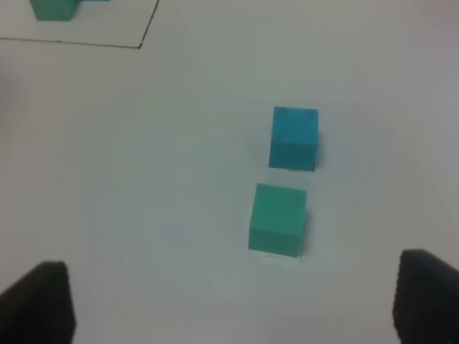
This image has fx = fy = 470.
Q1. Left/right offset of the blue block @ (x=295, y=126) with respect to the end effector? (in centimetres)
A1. 7.8 cm right

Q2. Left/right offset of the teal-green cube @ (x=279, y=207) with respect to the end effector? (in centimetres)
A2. 5.5 cm right

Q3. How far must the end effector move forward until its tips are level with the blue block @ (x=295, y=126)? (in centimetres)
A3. 29.0 cm

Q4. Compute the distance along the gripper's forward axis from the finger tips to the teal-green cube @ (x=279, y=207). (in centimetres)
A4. 22.1 cm

